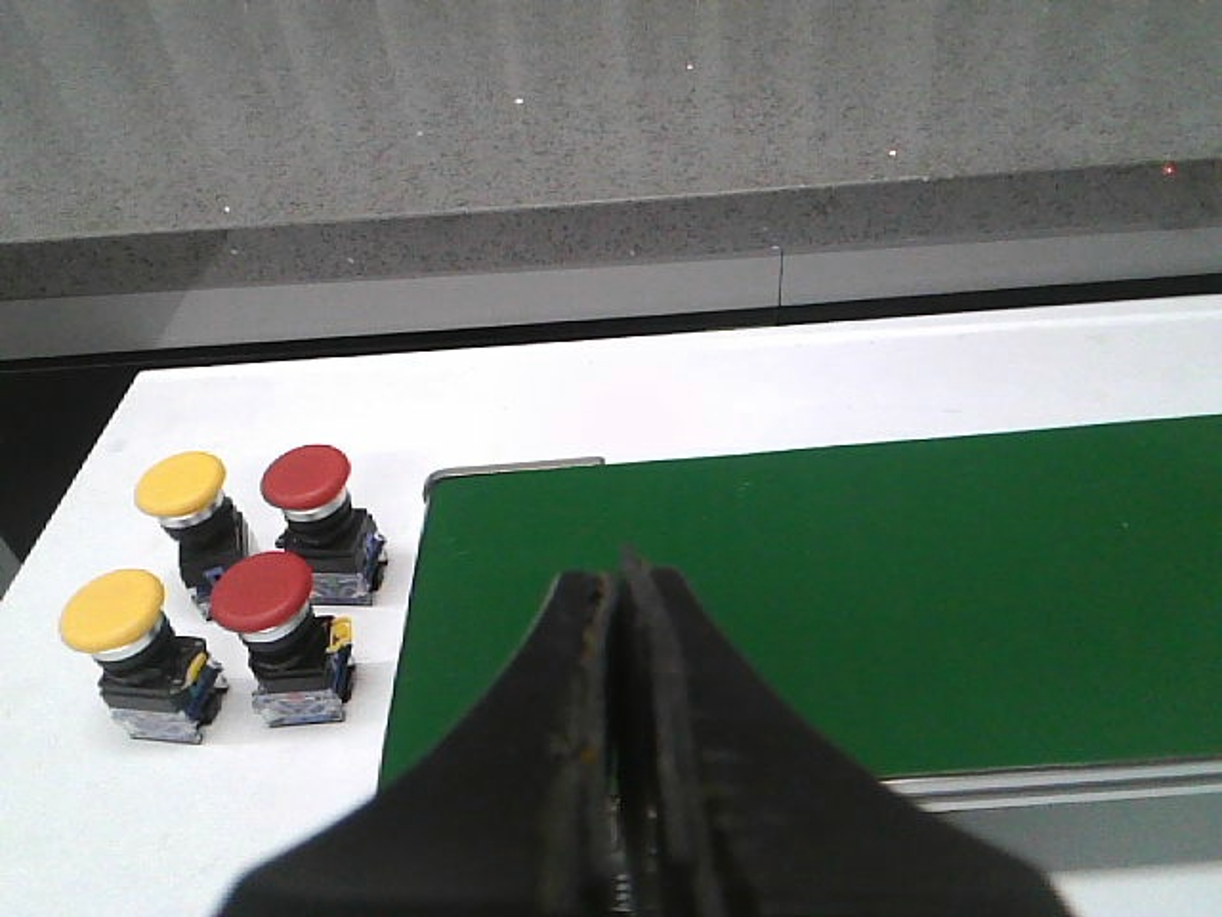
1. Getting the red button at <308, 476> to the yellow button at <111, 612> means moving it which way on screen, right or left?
left
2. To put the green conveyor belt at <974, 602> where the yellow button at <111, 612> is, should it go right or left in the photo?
left
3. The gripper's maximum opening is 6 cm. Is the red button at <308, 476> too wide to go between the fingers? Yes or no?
no
